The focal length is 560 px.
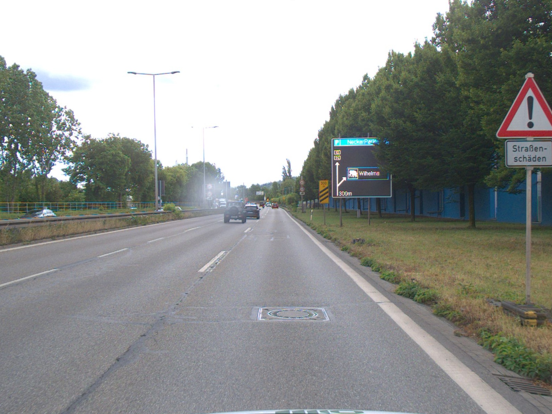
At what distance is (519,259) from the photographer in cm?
1298

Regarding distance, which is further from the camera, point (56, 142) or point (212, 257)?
point (56, 142)

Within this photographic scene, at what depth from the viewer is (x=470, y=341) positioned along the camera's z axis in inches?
250

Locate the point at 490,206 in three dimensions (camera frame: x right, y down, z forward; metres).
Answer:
(15.28, -0.02, 39.36)

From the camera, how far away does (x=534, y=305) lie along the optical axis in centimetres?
669

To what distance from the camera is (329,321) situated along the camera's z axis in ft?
24.0

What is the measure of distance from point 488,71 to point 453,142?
9.92 m

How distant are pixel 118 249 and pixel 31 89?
173 feet

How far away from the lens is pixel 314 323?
23.5 ft

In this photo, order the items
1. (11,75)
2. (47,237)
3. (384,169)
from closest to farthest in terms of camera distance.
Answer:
(47,237) → (384,169) → (11,75)

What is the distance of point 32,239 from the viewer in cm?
2054

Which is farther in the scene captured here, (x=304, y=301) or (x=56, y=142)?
(x=56, y=142)

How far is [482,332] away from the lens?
6.79 metres

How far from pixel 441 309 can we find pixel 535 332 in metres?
2.18

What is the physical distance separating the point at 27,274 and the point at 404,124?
19.6 meters

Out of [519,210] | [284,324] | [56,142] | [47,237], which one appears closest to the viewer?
[284,324]

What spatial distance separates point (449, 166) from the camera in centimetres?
2668

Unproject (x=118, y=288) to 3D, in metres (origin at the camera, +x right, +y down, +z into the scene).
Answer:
(-2.79, 1.38, 9.97)

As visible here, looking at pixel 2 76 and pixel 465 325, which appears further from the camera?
pixel 2 76

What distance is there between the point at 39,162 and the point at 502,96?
70019mm

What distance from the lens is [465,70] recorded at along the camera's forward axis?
1764cm

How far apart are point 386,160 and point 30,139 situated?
4854 centimetres

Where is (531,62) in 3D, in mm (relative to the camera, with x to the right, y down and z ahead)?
(6623, -3558, 14231)
